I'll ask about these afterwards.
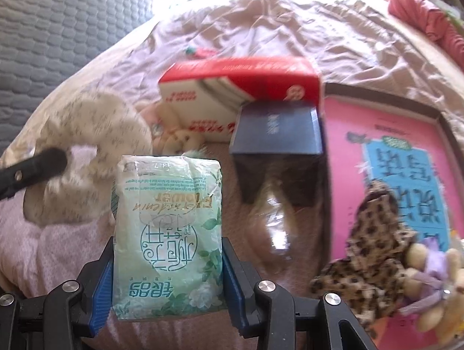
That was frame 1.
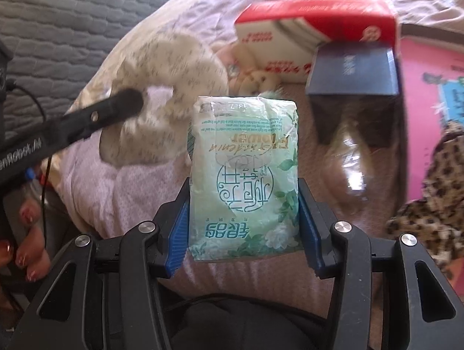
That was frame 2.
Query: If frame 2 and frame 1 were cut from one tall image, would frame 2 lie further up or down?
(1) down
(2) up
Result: 1
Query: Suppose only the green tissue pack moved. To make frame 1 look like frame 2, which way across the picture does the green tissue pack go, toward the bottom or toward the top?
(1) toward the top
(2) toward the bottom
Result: 1
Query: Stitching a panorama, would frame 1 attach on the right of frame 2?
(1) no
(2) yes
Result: 2
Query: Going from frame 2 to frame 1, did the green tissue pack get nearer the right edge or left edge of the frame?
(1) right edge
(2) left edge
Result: 2
